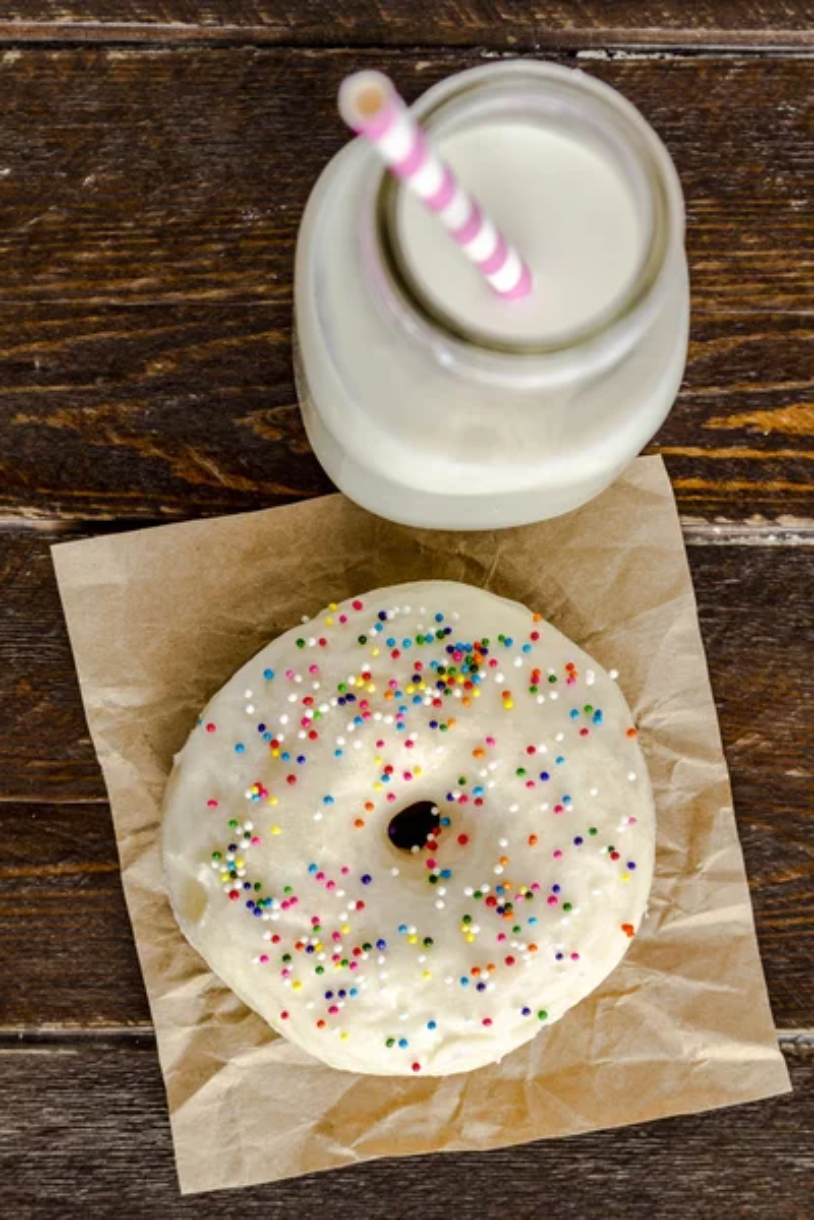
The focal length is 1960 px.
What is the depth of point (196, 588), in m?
0.421
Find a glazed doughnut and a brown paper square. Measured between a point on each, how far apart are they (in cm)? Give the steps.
Glazed doughnut: pixel (412, 830), depth: about 43.4 cm
Brown paper square: pixel (615, 1031), depth: about 42.7 cm
Offset across the image: about 6.2 cm
Depth offset = 43.4 - 42.7 = 0.7 cm
Total distance = sqrt(offset across the image^2 + depth offset^2) = sqrt(6.2^2 + 0.7^2) = 6.2 cm
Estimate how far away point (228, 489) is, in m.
0.425
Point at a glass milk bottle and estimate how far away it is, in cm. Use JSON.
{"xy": [471, 350], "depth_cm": 30.4}
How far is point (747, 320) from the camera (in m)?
0.428
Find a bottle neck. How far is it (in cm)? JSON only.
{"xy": [544, 196], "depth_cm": 31.3}
